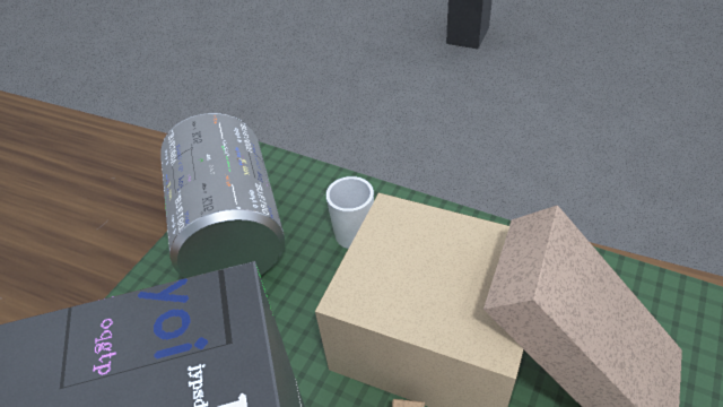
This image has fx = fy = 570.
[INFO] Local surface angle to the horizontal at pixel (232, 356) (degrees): 0
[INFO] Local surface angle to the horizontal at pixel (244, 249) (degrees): 90
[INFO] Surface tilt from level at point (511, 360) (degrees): 0
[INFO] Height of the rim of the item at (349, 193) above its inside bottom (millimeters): 41
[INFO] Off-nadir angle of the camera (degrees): 43
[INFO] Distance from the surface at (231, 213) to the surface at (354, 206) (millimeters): 104
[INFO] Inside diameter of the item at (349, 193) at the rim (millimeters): 29
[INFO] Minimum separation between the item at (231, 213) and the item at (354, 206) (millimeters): 34
